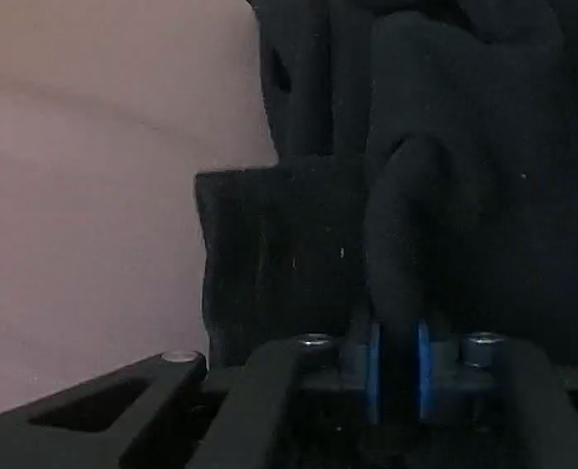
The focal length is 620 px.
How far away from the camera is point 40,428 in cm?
7.8

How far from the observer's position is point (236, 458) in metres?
0.074

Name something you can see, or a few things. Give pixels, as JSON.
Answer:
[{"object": "black garment", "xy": [492, 118]}, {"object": "brown bed sheet", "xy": [11, 27]}]

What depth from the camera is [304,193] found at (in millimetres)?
164

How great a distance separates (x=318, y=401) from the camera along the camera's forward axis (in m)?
0.105

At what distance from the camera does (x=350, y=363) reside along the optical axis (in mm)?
112

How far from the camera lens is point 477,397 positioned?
10.2 cm

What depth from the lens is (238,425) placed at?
0.081 m

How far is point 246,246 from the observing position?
0.543ft

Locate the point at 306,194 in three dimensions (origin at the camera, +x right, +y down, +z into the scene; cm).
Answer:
(0.5, -1.1, 16.4)
